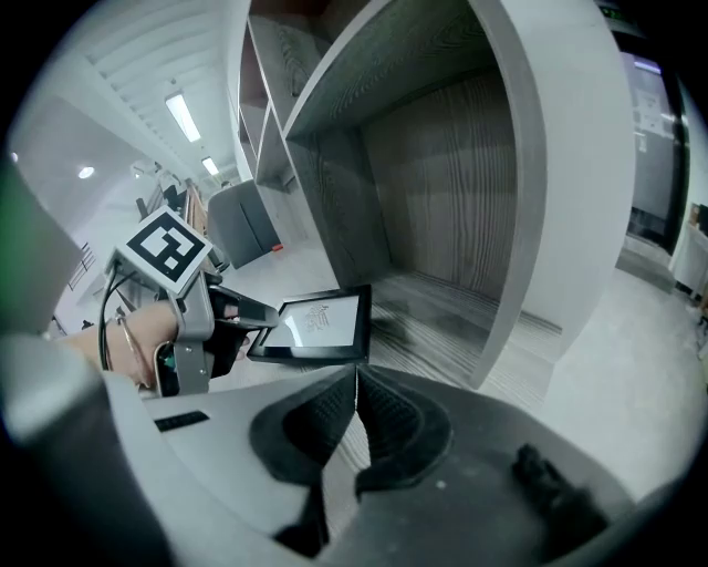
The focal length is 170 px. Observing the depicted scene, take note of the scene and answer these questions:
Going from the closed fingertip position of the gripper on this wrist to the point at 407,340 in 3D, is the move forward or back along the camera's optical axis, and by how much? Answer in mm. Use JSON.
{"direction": "forward", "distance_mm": 85}

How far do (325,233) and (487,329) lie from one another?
0.262 m

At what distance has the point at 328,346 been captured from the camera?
16.7 centimetres

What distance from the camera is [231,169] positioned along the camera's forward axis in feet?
10.331

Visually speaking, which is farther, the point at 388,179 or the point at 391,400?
the point at 388,179

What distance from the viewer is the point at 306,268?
1.552 feet

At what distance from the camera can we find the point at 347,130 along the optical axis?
21.5 centimetres

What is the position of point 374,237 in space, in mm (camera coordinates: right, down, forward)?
(33, -88, 314)

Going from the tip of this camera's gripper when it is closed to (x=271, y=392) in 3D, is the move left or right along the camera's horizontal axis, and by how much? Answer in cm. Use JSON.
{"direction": "left", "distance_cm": 3.3}

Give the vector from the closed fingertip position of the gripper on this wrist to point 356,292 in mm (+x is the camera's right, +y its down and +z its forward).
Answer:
(6, -40, 123)

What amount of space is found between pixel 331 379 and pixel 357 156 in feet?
1.014

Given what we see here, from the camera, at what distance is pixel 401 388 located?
0.075 meters

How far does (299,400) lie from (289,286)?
379mm

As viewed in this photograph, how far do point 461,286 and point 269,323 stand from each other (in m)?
0.280

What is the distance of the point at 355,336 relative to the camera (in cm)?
17.1

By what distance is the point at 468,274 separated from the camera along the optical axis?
0.217 metres

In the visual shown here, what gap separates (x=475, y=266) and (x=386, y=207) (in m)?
0.178

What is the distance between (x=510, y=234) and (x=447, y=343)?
5.66 inches

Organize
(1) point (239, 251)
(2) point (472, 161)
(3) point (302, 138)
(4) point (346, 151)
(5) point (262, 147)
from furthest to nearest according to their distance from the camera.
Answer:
(1) point (239, 251)
(5) point (262, 147)
(4) point (346, 151)
(3) point (302, 138)
(2) point (472, 161)

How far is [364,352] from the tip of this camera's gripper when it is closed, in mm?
50

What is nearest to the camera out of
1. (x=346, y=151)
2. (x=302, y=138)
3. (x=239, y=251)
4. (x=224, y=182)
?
(x=302, y=138)

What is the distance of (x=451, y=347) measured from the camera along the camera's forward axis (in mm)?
165

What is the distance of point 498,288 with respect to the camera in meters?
0.185

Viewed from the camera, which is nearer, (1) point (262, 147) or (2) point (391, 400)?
(2) point (391, 400)

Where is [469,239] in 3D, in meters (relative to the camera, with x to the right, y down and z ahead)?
(0.146, -0.057, 0.191)

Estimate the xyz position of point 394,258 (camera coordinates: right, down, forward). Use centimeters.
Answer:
(7.8, -5.2, 34.4)
